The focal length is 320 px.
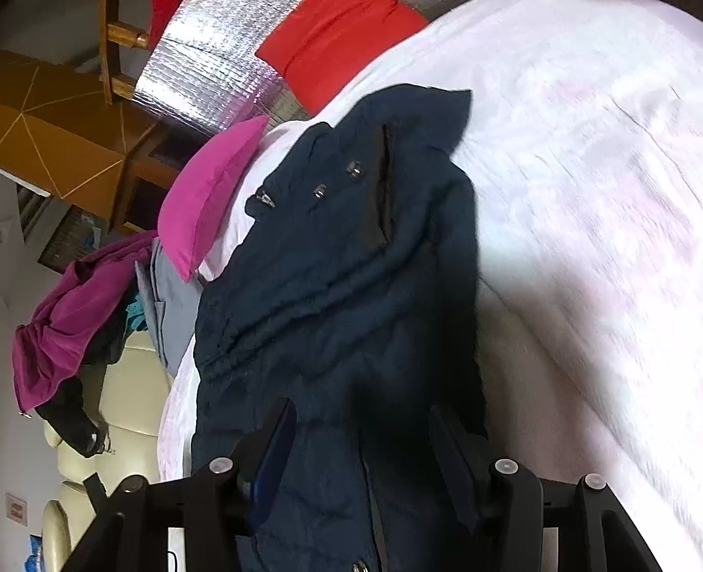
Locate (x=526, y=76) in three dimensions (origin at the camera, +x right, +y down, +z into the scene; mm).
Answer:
(148, -187, 198)

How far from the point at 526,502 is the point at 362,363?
131mm

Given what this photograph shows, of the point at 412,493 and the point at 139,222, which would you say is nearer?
the point at 412,493

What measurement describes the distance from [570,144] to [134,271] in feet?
3.392

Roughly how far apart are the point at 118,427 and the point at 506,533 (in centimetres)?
94.8

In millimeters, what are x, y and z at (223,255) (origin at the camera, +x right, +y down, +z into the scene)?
(-311, -78, 721)

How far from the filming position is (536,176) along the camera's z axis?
0.525 feet

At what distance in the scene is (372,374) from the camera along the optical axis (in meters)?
0.169

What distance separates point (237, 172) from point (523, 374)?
66.5 cm

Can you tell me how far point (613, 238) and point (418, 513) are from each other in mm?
161

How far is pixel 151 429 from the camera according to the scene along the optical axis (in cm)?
65.5

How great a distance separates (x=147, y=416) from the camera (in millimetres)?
673

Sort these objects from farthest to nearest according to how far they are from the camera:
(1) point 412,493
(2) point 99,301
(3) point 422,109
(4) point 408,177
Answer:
(2) point 99,301 > (3) point 422,109 > (4) point 408,177 > (1) point 412,493

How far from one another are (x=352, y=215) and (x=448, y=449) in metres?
0.164

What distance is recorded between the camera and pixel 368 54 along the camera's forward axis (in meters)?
0.580

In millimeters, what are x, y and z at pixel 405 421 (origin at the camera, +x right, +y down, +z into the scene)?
(27, 67, 145)

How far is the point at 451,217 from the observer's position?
17.0cm

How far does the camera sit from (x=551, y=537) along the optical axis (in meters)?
0.075

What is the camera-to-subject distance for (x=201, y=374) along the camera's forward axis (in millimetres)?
433

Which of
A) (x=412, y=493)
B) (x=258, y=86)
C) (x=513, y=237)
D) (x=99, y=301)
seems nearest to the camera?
(x=412, y=493)

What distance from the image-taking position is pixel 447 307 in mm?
155

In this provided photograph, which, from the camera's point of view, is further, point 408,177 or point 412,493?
point 408,177

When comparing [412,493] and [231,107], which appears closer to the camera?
[412,493]
